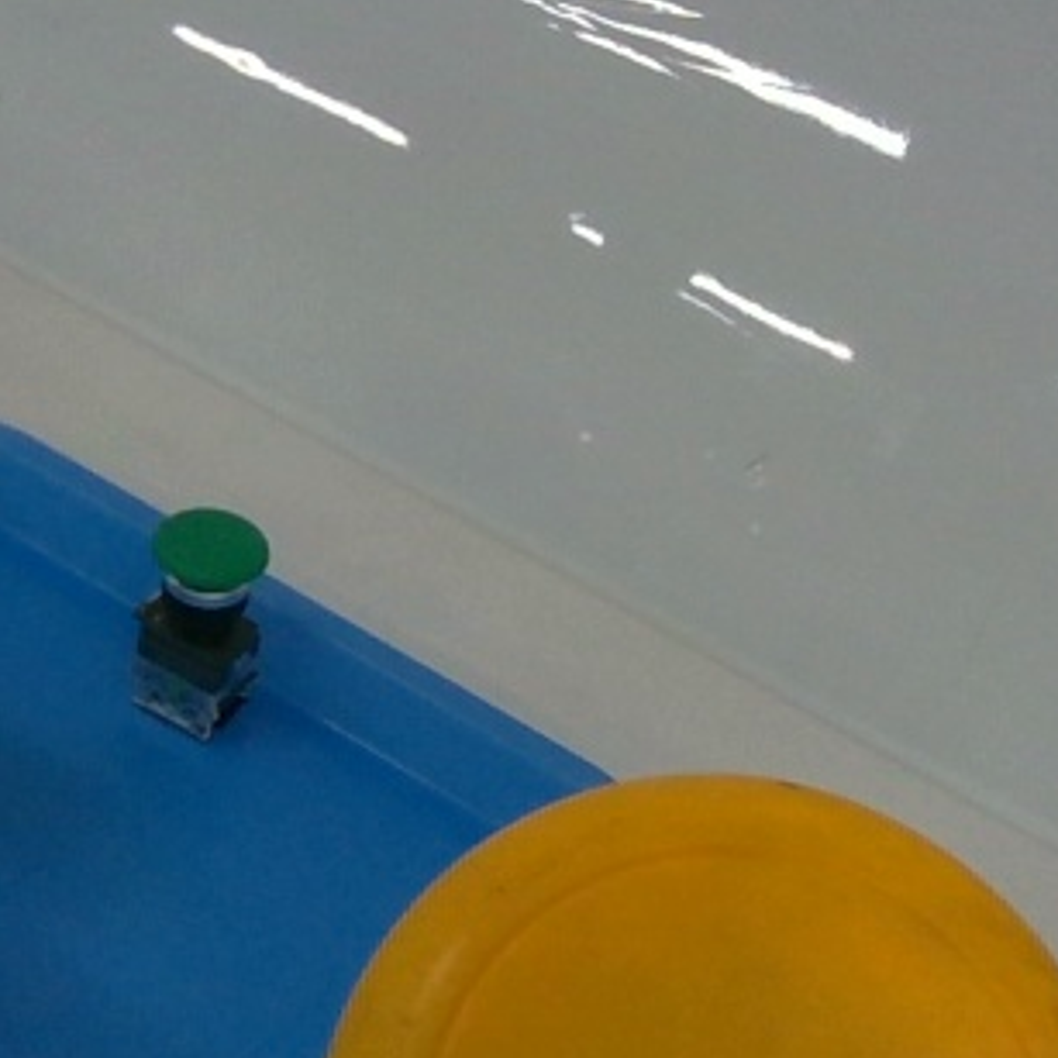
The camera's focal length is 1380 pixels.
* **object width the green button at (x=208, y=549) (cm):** 3.5
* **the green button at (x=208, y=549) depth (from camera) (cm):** 43.9
